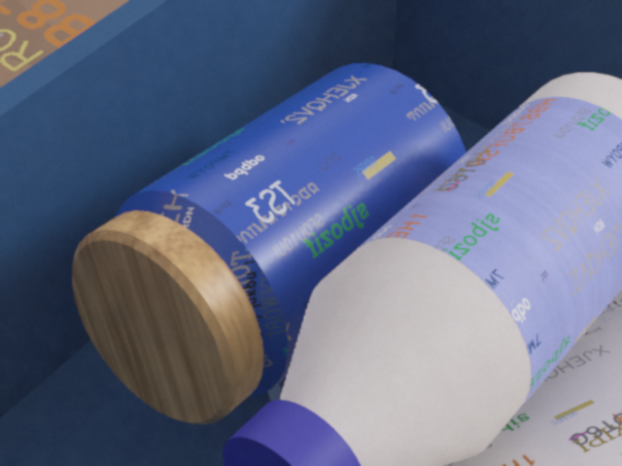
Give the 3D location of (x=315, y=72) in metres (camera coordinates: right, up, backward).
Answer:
(0.002, 0.062, -0.433)

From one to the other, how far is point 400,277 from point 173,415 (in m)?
0.098

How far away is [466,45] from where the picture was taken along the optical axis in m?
0.447

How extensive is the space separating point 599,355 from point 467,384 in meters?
0.067

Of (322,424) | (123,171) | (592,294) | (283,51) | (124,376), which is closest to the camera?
(322,424)

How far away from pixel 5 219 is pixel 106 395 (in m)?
0.084

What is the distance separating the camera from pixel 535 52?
1.396 feet

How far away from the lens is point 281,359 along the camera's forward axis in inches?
11.95

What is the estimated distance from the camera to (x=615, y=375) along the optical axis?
287mm

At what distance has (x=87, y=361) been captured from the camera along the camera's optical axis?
0.394m

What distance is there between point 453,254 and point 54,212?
0.145 m

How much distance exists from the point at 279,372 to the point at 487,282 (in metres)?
0.078

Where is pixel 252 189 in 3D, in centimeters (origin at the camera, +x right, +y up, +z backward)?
(-1.6, 1.2, -30.3)

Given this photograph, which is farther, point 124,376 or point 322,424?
point 124,376

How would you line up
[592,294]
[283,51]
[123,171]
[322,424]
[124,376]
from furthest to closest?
[283,51] → [123,171] → [124,376] → [592,294] → [322,424]

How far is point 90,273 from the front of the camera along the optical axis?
308 mm

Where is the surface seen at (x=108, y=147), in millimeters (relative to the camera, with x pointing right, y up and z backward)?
(-64, 27, -352)

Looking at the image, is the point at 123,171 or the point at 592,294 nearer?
the point at 592,294

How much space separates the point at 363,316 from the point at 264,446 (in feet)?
0.122

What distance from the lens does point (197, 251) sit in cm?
28.8

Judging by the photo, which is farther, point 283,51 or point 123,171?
point 283,51

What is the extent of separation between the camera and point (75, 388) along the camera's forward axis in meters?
0.387

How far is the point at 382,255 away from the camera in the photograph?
25.8 centimetres
